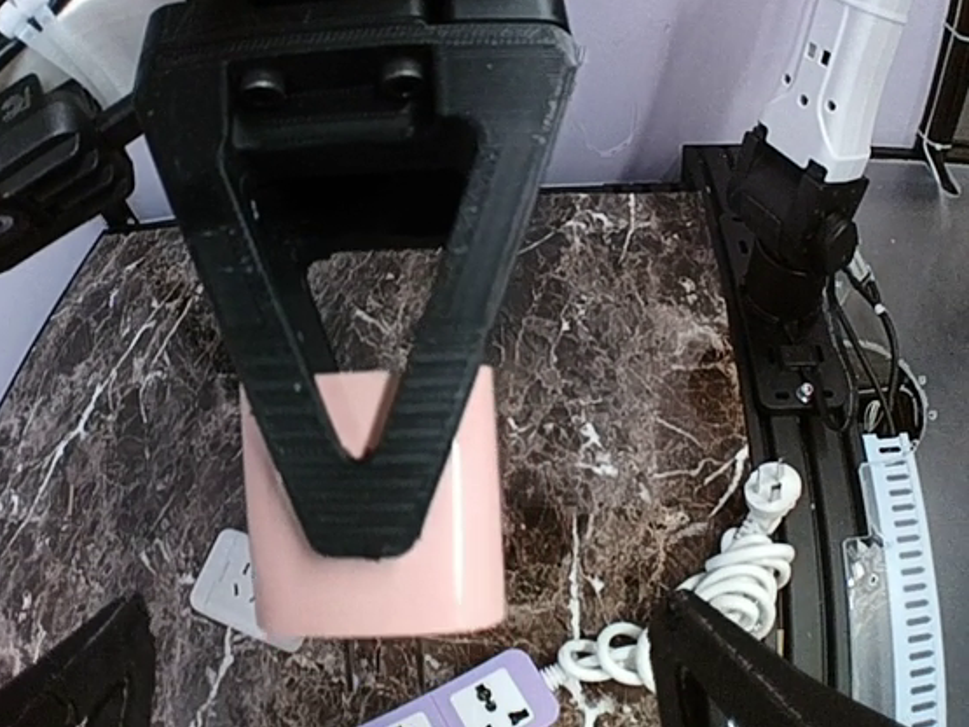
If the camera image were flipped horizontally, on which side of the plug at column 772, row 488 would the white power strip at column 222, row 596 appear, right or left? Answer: right
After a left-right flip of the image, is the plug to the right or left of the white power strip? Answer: left
